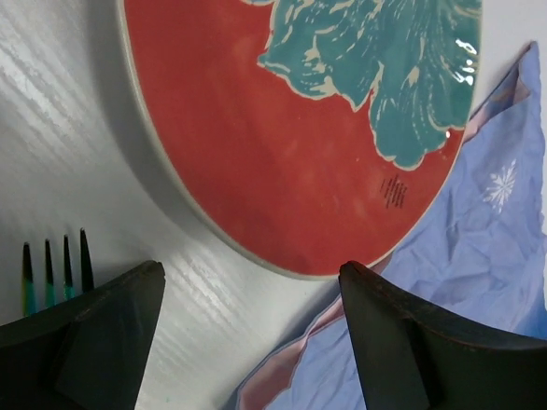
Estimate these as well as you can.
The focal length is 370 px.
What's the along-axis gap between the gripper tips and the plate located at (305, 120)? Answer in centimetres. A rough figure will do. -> 6
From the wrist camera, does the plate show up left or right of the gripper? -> right
